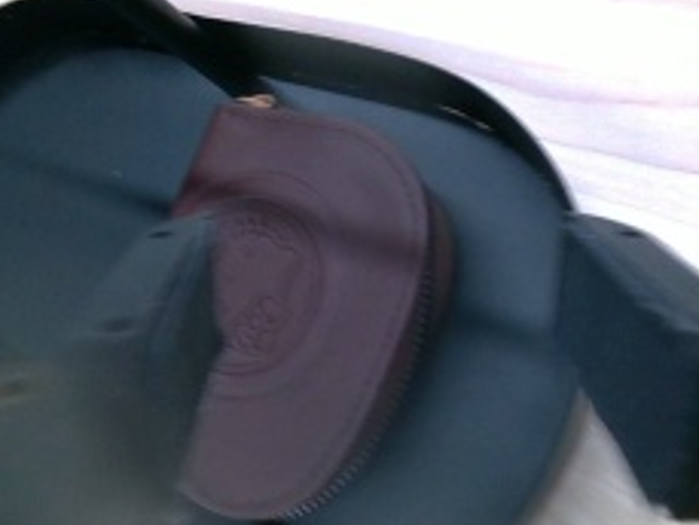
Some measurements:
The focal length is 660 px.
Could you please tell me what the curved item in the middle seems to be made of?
It seems to be made of leather or a leather-like material.
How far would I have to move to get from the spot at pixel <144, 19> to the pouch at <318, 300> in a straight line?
Estimated: 10.1 cm.
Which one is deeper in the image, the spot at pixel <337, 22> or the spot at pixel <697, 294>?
The spot at pixel <337, 22> is further.
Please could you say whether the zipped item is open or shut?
It looks shut.
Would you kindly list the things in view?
Maroon zip pouch, dark blue container, gripper fingers, pale surface.
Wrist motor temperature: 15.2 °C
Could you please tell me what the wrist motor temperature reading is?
The wrist motor temperature reading is 15.2 °C.
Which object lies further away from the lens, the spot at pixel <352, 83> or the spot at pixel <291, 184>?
It's the spot at pixel <352, 83>.
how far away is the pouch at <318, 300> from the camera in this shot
About 17.1 cm.
